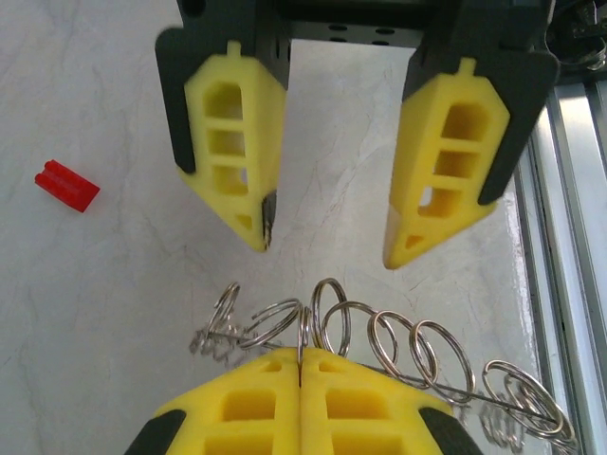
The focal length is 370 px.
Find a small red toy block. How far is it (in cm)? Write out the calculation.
Position in the image: (62, 182)
Edge pixels: (43, 171), (91, 201)
Size in the image = √((91 - 43)² + (201 - 171)²) = 57 px
True size ≈ 6.2 cm
Depth = focal length × true size / size in the image = 370 × 6.2 / 57 = 40.2 cm
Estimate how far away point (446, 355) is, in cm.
25.9
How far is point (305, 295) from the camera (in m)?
0.30
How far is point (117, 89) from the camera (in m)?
0.44
